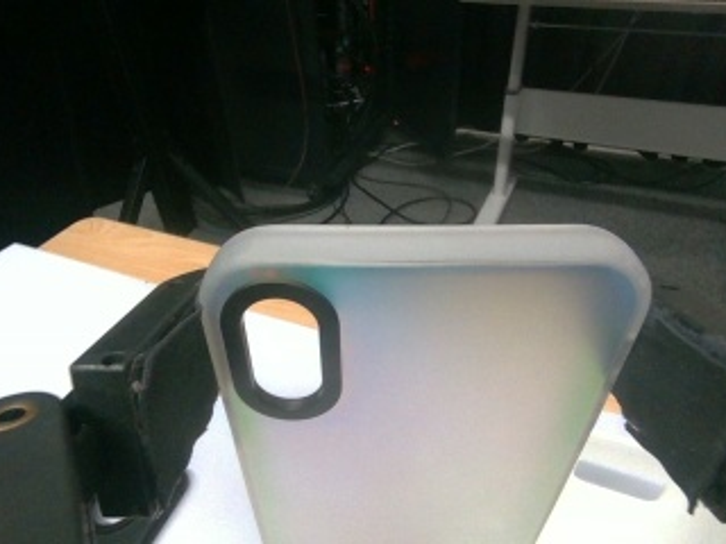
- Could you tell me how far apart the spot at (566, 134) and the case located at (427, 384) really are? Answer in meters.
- About 1.631 m.
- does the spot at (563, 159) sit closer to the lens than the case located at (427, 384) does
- No.
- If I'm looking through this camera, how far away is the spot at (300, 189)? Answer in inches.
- About 71.5 in.
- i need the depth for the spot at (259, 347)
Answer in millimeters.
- About 420 mm.
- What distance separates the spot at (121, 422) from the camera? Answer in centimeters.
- About 6.7 cm.
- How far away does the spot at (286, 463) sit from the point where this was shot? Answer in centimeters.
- About 9.0 cm.
